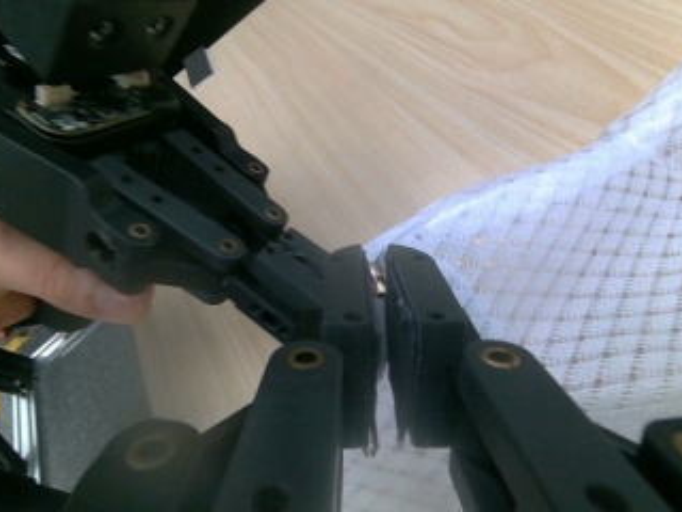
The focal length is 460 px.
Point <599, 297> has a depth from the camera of 145 mm.
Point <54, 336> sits 1398 mm from the camera.
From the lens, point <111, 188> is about 115 mm away.
